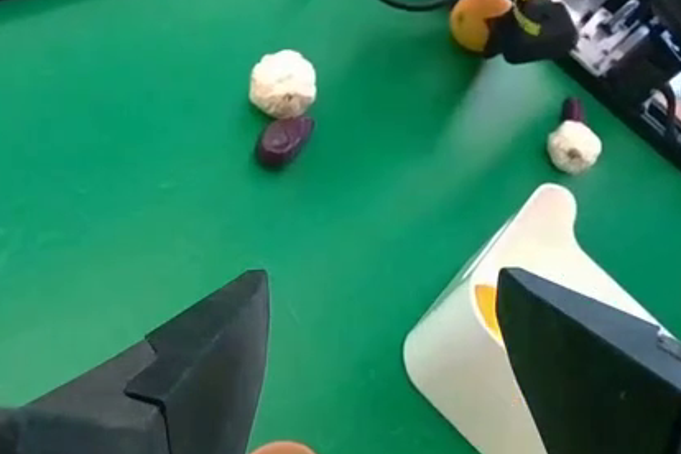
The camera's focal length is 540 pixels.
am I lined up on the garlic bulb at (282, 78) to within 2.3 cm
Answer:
no
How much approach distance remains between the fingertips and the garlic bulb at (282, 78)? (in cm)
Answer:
approx. 26.1 cm
